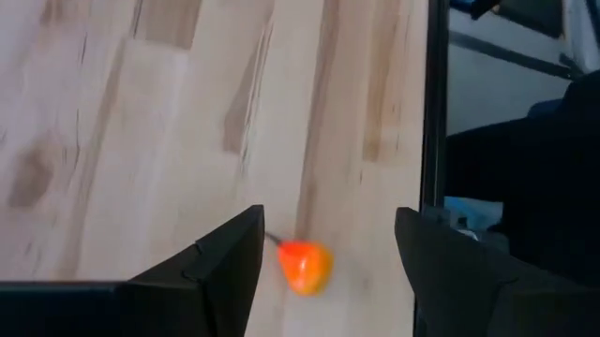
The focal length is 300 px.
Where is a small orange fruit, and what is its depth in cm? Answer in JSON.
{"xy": [305, 267], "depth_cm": 18.2}
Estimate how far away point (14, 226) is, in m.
0.165
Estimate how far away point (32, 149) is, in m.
0.173
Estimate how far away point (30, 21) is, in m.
0.184
